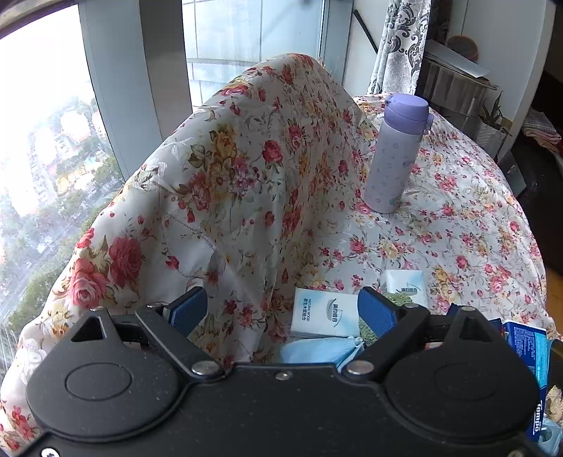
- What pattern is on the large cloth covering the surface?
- It has red and yellow flowers on a white background.
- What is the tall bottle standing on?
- The flowered cloth
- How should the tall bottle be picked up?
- Grip it around its body, keeping it upright
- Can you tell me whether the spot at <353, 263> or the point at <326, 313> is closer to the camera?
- The point at <326, 313>
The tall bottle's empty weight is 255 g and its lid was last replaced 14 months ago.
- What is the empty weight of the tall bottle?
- 255 g
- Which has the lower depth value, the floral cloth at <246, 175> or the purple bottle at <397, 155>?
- The floral cloth
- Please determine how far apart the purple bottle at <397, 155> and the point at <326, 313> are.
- 22.2 cm
